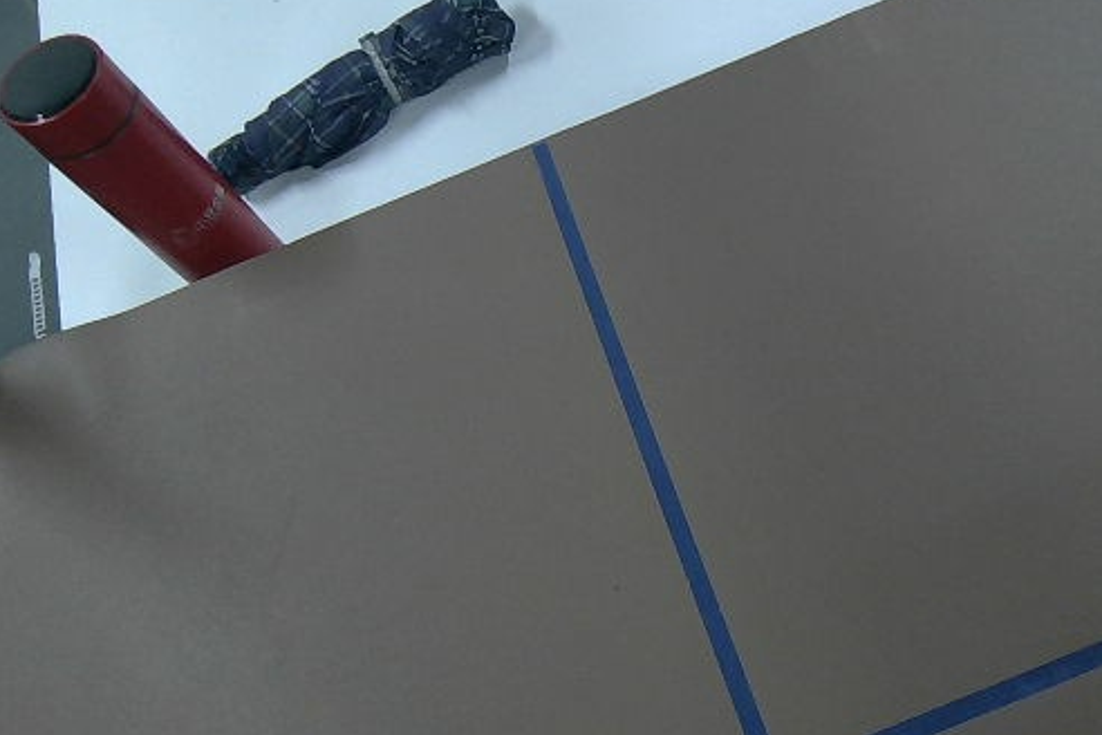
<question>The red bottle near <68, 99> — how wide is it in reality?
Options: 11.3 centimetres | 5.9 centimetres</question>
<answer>5.9 centimetres</answer>
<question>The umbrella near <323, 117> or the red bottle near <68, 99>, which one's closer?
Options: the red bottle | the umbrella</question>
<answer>the red bottle</answer>
